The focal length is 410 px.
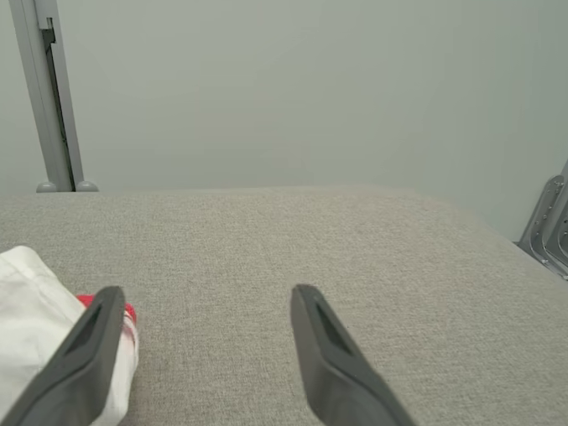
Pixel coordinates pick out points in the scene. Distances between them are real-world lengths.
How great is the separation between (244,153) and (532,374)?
616mm

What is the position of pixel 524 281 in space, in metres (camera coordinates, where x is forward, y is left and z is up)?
(0.358, -0.186, -0.055)

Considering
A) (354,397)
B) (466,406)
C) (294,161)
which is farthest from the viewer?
(294,161)

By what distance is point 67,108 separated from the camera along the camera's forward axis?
672 millimetres

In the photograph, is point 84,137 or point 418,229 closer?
point 418,229

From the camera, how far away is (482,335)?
0.918 feet

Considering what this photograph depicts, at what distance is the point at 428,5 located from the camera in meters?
0.765

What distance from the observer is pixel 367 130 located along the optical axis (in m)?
0.839

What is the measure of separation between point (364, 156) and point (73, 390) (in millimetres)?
831

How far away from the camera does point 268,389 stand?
0.207 meters

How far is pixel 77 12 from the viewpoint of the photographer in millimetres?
618

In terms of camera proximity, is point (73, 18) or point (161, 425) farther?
point (73, 18)

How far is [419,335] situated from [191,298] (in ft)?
0.472

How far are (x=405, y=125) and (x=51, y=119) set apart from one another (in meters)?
0.646

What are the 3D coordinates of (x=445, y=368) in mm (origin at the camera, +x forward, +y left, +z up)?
(246, -90, -89)

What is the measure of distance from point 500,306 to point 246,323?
183 mm

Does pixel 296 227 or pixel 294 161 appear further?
pixel 294 161

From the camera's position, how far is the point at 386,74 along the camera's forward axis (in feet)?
2.621

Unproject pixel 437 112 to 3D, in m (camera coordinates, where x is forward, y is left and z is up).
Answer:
(0.860, -0.278, 0.183)

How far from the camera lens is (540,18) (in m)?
0.828

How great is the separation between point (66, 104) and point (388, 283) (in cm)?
61.3

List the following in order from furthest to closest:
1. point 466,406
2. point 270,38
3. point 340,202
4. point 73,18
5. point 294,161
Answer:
point 294,161 → point 270,38 → point 73,18 → point 340,202 → point 466,406

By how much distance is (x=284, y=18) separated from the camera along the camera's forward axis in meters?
0.711
